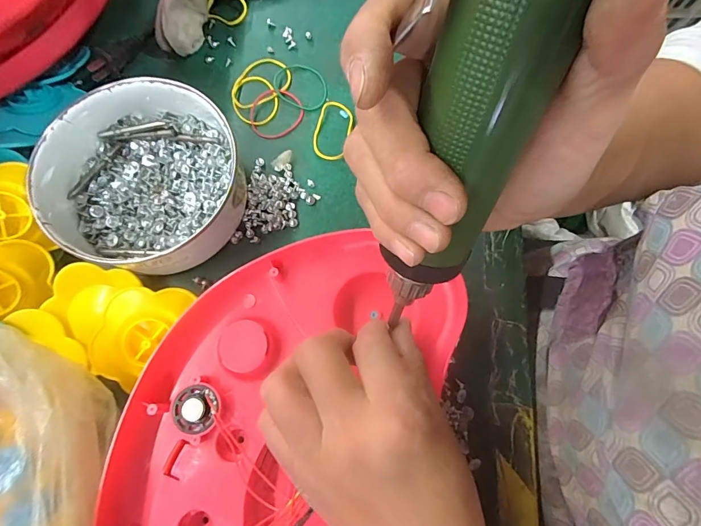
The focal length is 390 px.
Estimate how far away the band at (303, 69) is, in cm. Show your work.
Endpoints: (274, 85), (327, 85)
Physical size ≈ 4.8 cm
Apparent size = 327 − 274 = 53 px
Depth = focal length × physical size / apparent size = 390 × 4.8 / 53 = 35.3 cm
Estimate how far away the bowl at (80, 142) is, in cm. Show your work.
Endpoints: (26, 175), (245, 176)
Physical size ≈ 16.7 cm
Apparent size = √((245 − 26)² + (176 − 175)²) = 219 px
Depth = focal length × physical size / apparent size = 390 × 16.7 / 219 = 29.7 cm
